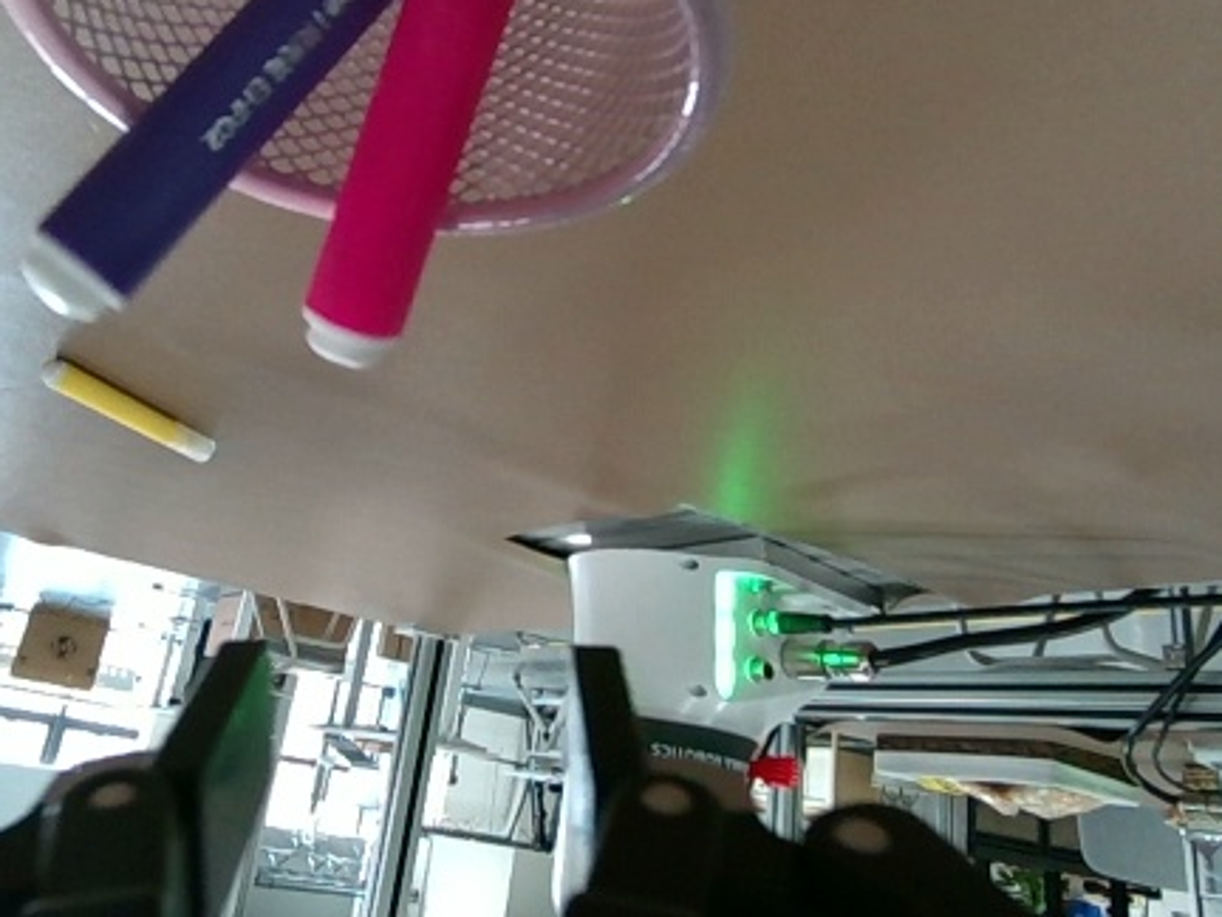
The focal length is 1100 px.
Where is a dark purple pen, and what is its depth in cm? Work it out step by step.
Position in the image: (244, 72)
Opposite edges: (220, 32), (298, 103)
Span in pixels = √((298 − 220)² + (103 − 32)²) = 105 px
Real span ≈ 1.2 cm
Distance = focal length × real span ÷ span in pixels = 1100 × 1.2 ÷ 105 = 12.6 cm
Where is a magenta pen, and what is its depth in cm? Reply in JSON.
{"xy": [431, 52], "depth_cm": 14.2}
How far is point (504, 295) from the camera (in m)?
0.42
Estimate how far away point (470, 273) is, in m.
0.40
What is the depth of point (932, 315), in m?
0.38
